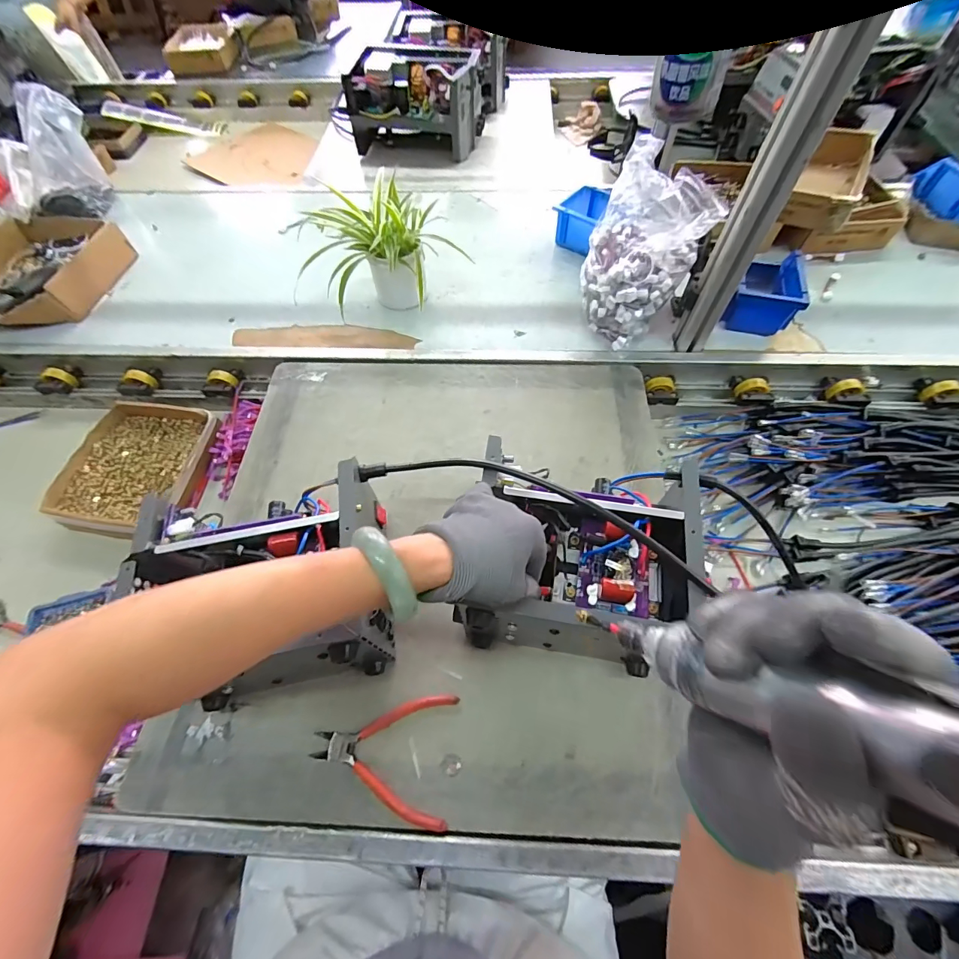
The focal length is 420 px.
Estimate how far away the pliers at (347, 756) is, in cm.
42.6
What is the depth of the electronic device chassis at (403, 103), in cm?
98.3
